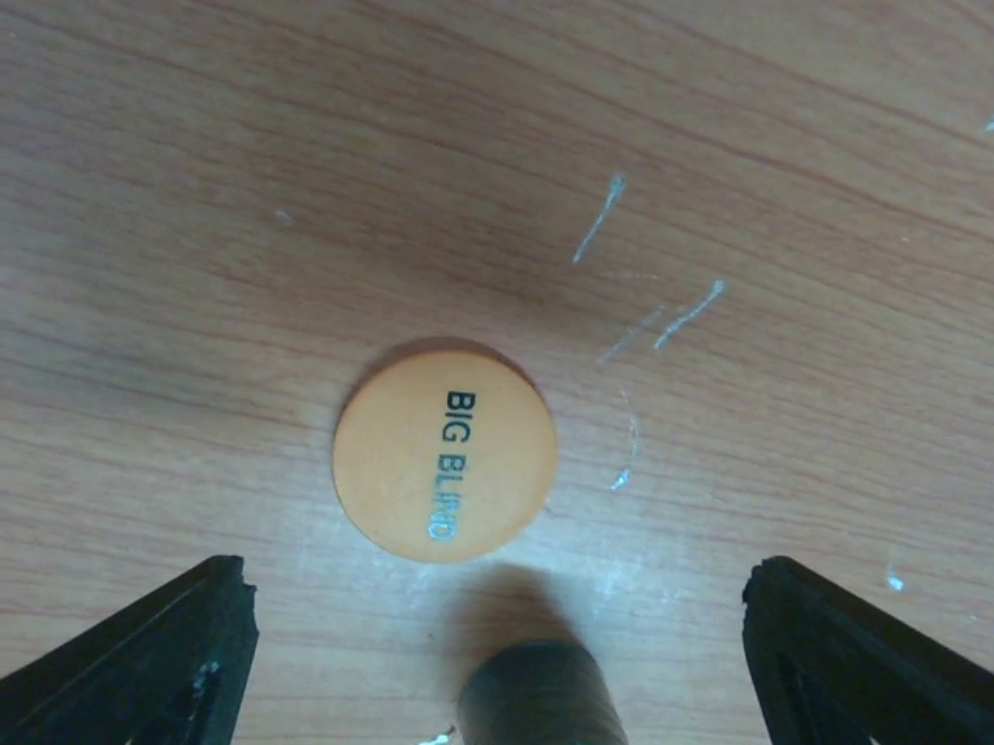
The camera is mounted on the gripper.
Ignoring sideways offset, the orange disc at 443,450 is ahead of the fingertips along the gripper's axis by 1.6 inches.
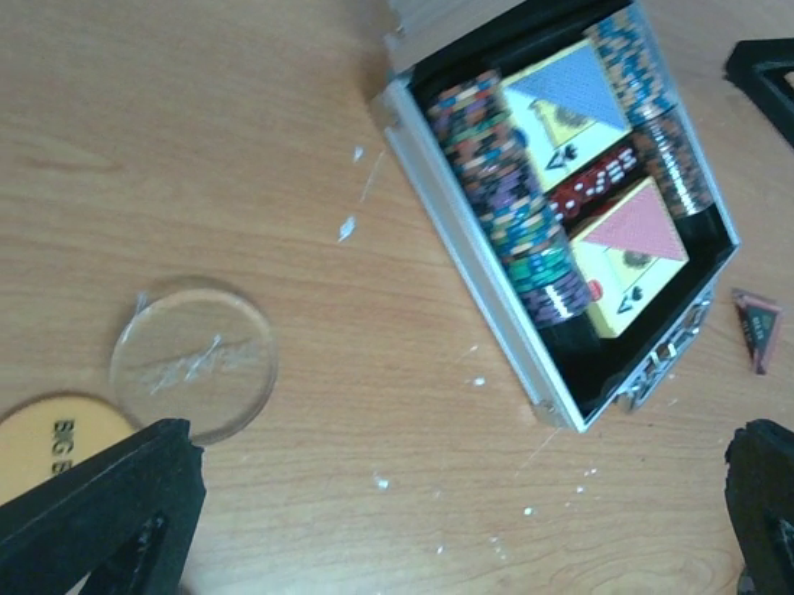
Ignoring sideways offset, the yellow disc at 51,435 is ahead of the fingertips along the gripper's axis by 3.1 inches.
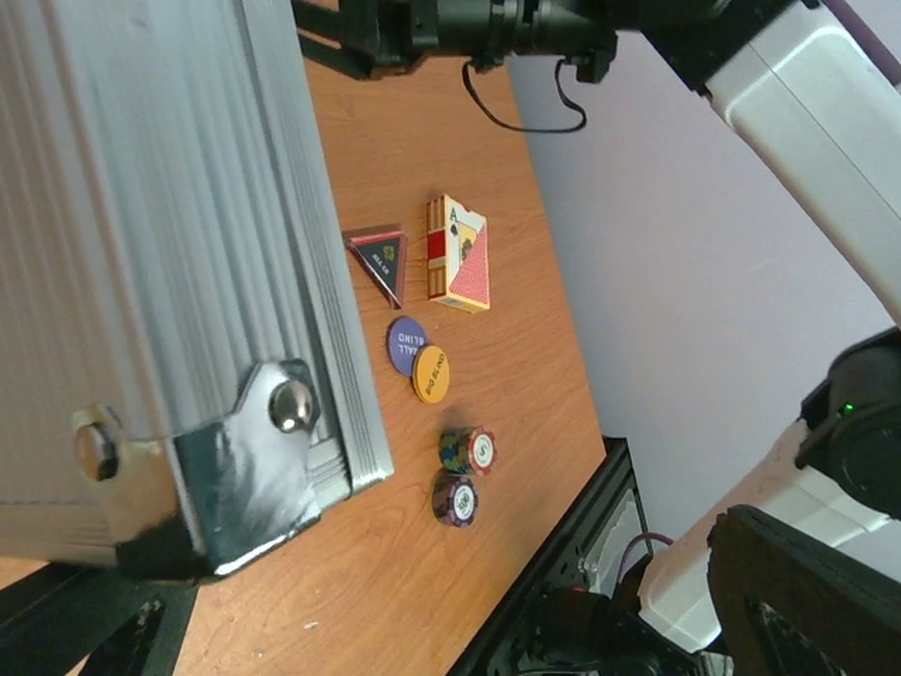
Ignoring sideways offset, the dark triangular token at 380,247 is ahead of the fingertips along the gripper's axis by 13.6 inches.
